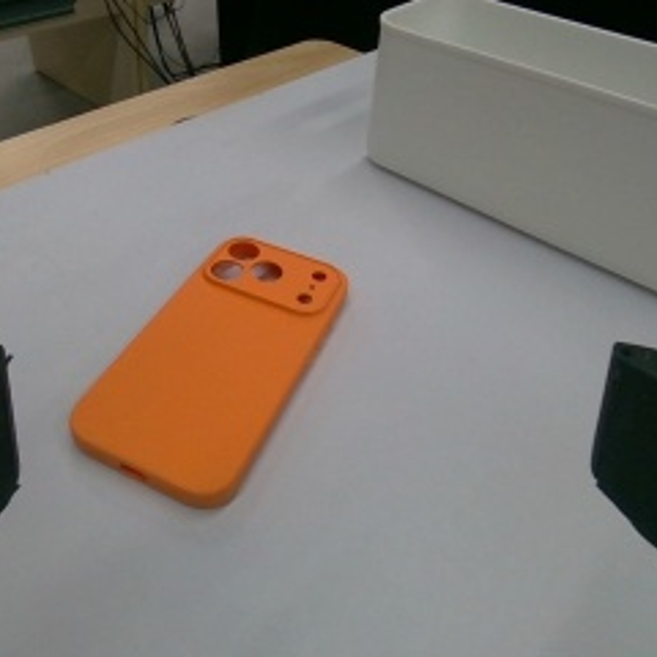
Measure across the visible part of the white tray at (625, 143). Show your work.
True size: about 13.5 cm
Edges: (577, 256), (634, 38)
Size in the image = sqrt((634 - 577)^2 + (256 - 38)^2) = 225 px
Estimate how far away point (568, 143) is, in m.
0.32
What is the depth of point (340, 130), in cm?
45.1
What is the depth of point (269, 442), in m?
0.25
